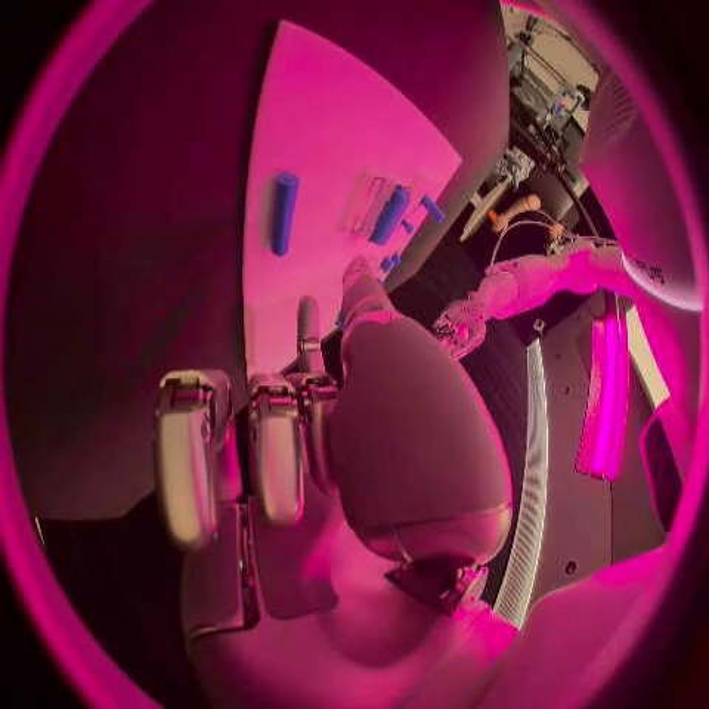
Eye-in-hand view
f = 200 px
The point at [198, 201] — depth? No need to be exact. 80 mm
How much more remote from the camera is the point at [244, 378] than the point at [210, 248]? No need to be exact. 165 mm
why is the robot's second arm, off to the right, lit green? It isn't green; the arm on the right is lit pink/magenta.
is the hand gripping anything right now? It doesn't appear to be holding anything; its fingers are just reaching over the edge of the work surface.
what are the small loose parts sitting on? They're on a flat, pale panel that looks pink under the magenta light.
Which is farther out, the bar at [282, 211] or the point at [497, 175]? the point at [497, 175]
